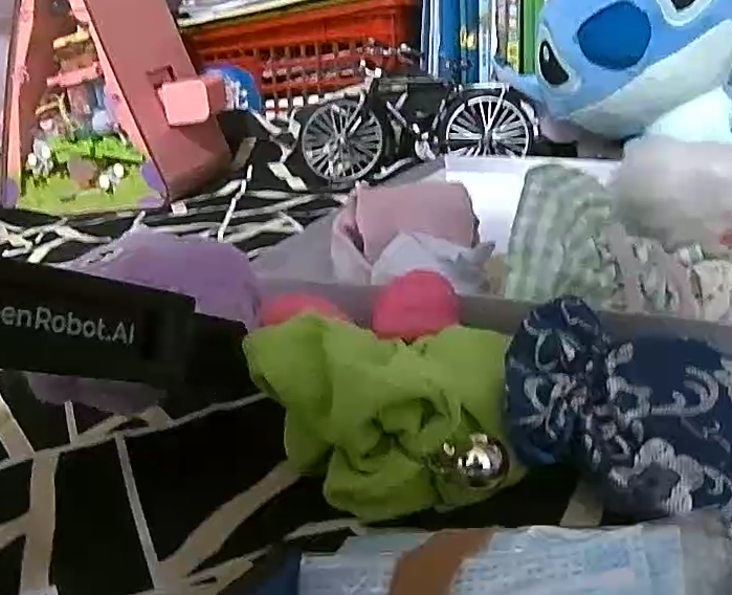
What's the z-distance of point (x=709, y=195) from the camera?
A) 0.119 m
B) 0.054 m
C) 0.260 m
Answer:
C
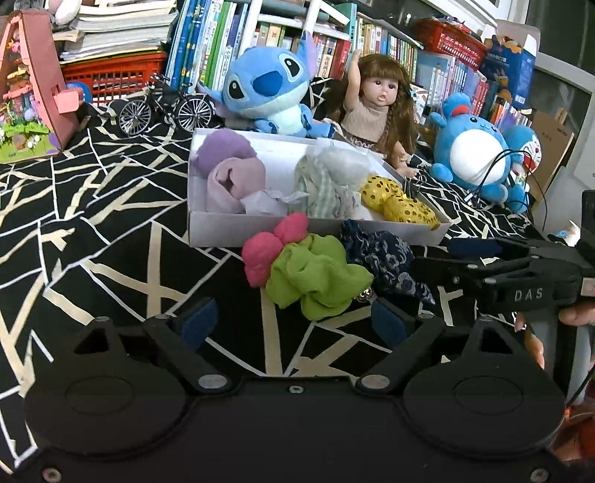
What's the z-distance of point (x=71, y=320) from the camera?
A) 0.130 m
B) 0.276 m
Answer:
A
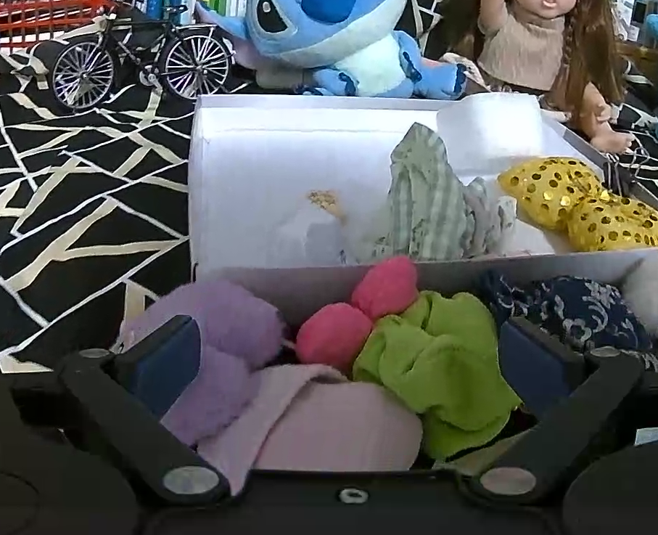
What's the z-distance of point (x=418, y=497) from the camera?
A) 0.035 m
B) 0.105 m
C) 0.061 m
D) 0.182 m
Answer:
C
